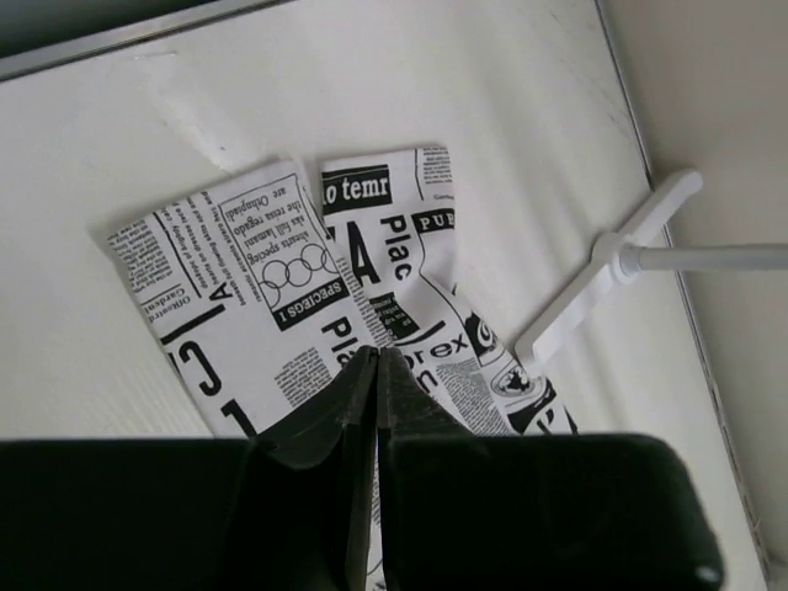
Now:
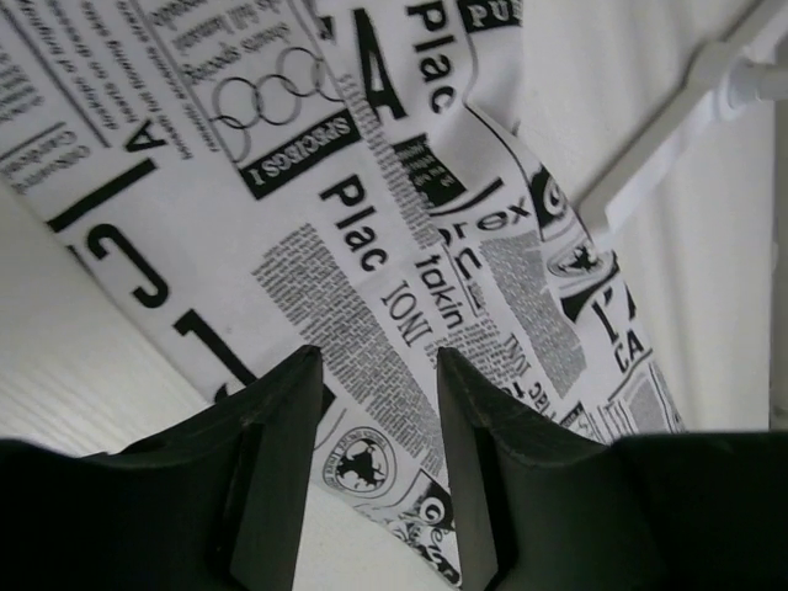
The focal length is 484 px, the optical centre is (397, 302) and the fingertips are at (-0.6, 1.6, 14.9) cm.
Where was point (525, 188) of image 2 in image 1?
[461, 328]
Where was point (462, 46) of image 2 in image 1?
[415, 240]
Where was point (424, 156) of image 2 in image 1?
[391, 306]
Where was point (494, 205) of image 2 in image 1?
[440, 338]
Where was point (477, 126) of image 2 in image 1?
[427, 287]
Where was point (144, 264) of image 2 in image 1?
[209, 368]
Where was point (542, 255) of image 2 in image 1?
[484, 377]
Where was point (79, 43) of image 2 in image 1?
[195, 244]
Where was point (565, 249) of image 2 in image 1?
[501, 373]
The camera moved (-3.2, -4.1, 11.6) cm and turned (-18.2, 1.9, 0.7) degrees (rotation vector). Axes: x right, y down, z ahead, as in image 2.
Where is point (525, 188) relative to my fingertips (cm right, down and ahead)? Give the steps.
In image 1: (461, 328)
Lens distortion: small
Corrected for the turn = (461, 328) rotated by (18.2, -1.9, -0.7) degrees = (446, 171)
Disparity in x = 446 - 525 = -79 px
Pixels from centre = 446 - 397 = 49 px
Depth = (focal length · move right - pixels from centre · move ahead) / disparity = (484 · (-3.2) - 49 · 11.6) / (-79) = (-1548.8 - 568.4) / (-79) = -2117.2 / (-79) = 26.8 cm
Right of the camera = (x - centre x) · depth / focal length = (525 - 397) · 26.8 / 484 = 7.1 cm
Down from the camera = (y - centre y) · depth / focal length = (188 - 302) · 26.8 / 484 = -6.3 cm
From the fingertips = (right, down, depth) - fingertips = (7.1, -6.3, 26.8) - (-0.6, 1.6, 14.9) = (7.7, -7.9, 11.9) cm
Between the fingers? no
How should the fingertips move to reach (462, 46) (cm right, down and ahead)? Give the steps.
In image 1: (415, 240)
Lens distortion: small
Corrected for the turn = (415, 240) rotated by (18.2, -1.9, -0.7) degrees = (398, 71)
Disparity in x = 398 - 462 = -64 px
Pixels from centre = 398 - 397 = 1 px
Depth = (focal length · move right - pixels from centre · move ahead) / disparity = (484 · (-3.2) - 1 · 11.6) / (-64) = (-1548.8 - 11.6) / (-64) = -1560.4 / (-64) = 24.4 cm
Right of the camera ≈ 3.3 cm
Down from the camera ≈ -13.1 cm
From the fingertips = (right, down, depth) - fingertips = (3.3, -13.1, 24.4) - (-0.6, 1.6, 14.9) = (3.9, -14.7, 9.5) cm
Between the fingers? no
